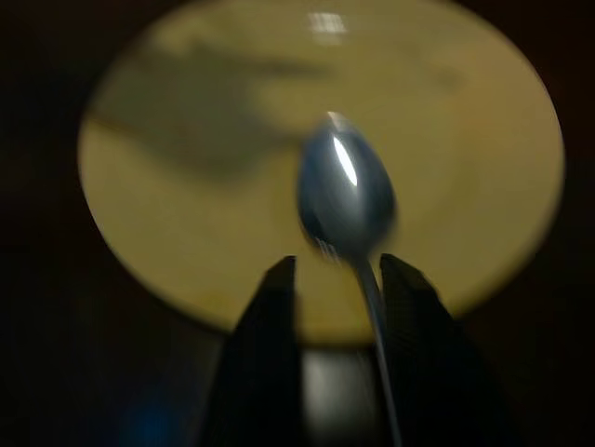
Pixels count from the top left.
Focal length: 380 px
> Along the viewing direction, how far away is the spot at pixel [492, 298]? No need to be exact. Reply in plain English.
The camera is 121 mm from the spot at pixel [492, 298].
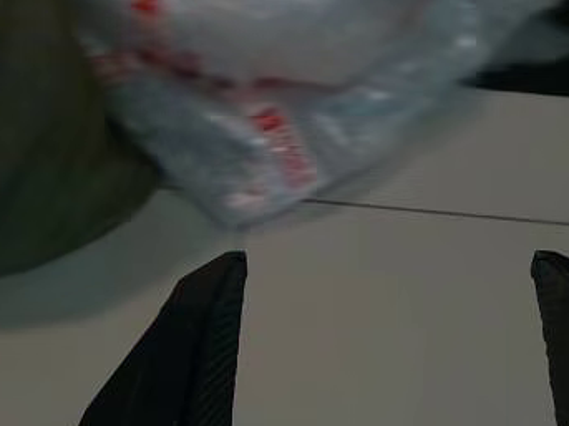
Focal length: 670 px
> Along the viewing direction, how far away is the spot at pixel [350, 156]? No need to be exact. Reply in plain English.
The camera is 703 mm from the spot at pixel [350, 156].
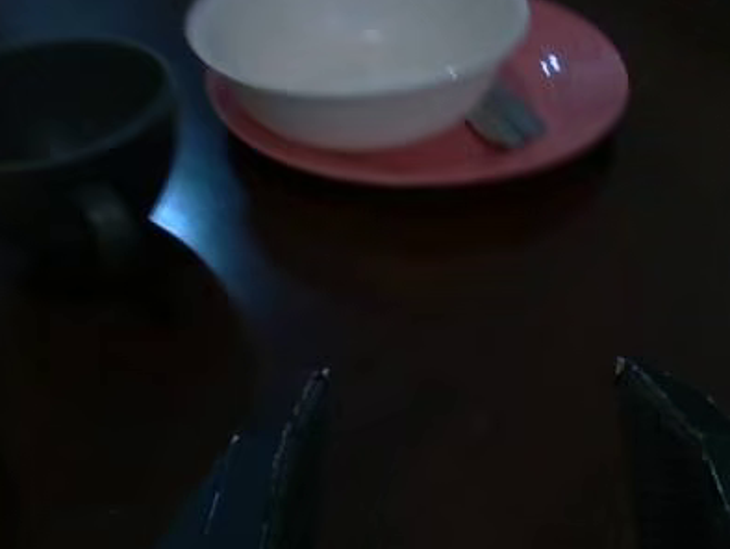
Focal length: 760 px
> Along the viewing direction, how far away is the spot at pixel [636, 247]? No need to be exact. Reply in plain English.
The camera is 334 mm from the spot at pixel [636, 247].
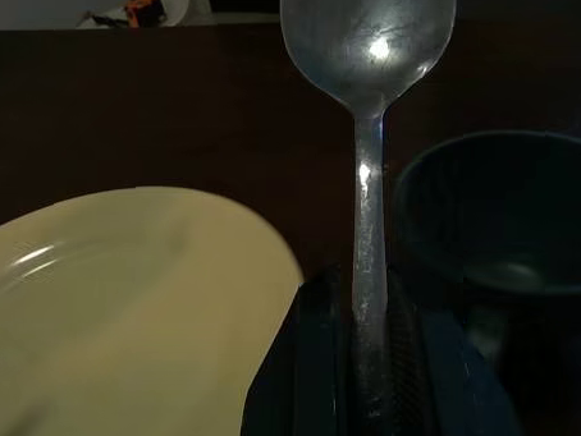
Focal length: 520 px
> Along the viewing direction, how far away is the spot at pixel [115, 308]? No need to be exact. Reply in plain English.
The camera is 235 mm from the spot at pixel [115, 308].
